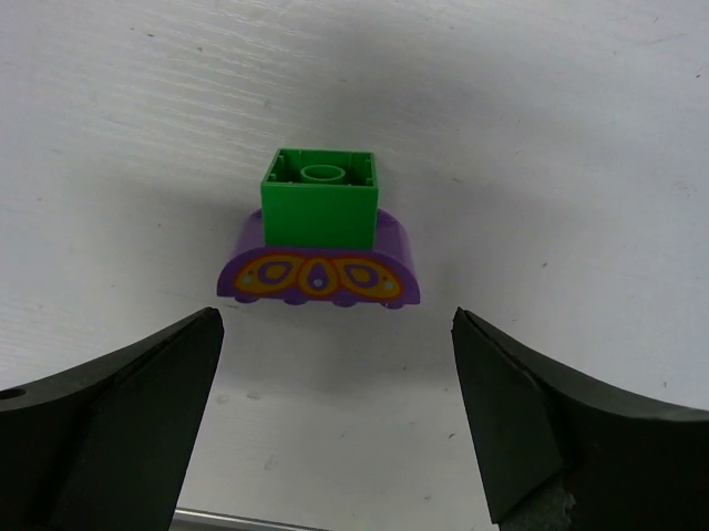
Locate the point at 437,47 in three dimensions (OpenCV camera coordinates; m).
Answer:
(0.024, -0.066, 0.126)

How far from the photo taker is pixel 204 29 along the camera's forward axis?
12.3 centimetres

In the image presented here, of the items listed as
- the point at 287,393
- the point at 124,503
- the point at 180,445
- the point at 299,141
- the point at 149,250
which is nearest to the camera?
the point at 124,503

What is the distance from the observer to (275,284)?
0.132 m

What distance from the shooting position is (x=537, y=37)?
0.410ft

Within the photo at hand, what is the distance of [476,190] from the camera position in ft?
0.491

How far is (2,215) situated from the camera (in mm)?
153

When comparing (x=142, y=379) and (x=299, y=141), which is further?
(x=299, y=141)

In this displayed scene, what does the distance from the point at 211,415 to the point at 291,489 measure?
7.1 centimetres

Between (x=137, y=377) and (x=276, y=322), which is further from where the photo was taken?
(x=276, y=322)

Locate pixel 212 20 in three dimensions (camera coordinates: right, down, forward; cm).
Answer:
(-4.1, -7.2, 12.2)

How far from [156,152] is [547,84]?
0.126 m

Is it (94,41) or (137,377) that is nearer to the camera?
(137,377)

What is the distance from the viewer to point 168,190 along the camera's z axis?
0.149m

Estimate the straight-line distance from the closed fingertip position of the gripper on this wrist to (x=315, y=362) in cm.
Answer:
4.9

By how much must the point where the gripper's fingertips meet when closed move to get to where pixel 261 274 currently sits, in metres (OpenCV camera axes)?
(-0.021, -0.016, -0.019)

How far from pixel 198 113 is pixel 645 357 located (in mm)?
207

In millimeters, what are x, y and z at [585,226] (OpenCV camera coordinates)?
(84, -17, 157)

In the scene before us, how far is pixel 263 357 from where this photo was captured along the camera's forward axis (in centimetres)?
19.0

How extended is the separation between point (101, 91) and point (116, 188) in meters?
0.032

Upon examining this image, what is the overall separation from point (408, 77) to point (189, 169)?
77 millimetres

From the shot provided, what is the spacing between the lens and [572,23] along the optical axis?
12.3 cm

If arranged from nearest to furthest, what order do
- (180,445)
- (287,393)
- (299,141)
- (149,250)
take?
(180,445) < (299,141) < (149,250) < (287,393)

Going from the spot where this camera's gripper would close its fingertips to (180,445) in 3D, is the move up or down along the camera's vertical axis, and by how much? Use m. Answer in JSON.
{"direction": "down", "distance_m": 0.030}

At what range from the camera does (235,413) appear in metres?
0.209

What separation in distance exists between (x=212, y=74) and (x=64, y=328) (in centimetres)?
12.6

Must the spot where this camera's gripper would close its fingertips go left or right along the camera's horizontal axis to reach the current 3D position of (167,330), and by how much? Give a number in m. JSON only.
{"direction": "left", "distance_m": 0.046}
